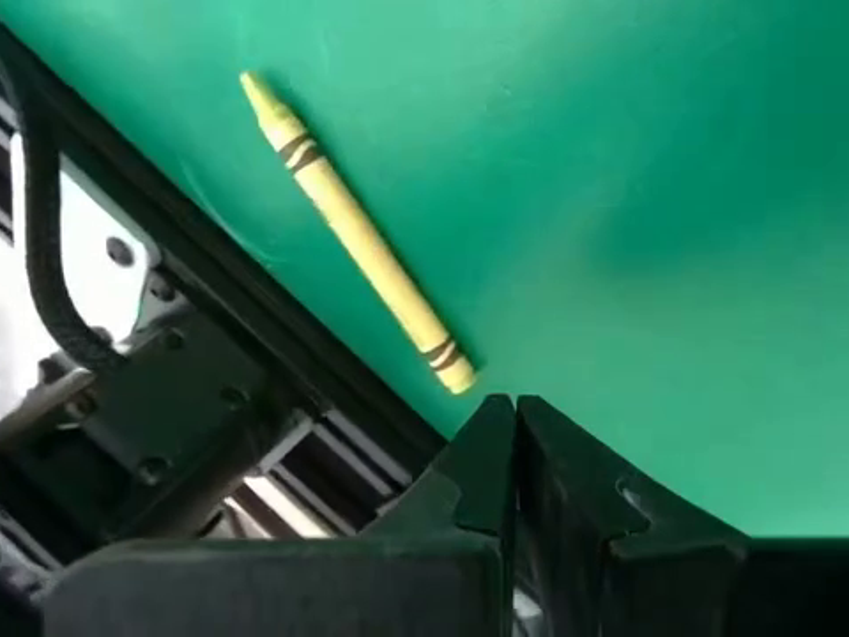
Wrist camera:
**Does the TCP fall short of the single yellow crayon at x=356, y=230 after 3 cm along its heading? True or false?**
True.

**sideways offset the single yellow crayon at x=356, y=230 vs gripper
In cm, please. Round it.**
Left 4 cm.

